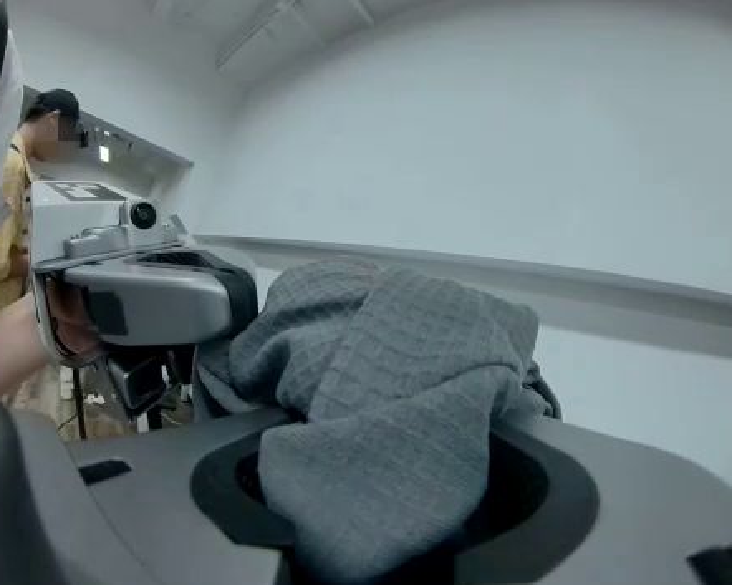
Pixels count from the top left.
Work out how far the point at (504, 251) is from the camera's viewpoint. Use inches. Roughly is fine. 23 in.
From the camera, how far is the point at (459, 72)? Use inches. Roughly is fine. I'd say 29 in.
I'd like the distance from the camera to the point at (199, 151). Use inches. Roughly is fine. Looks like 76 in.
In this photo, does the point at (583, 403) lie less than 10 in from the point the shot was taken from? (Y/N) N
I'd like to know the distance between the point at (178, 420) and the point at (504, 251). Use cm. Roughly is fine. Somewhere around 241 cm.
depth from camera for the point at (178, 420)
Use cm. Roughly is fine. It's roughly 165 cm from the lens.
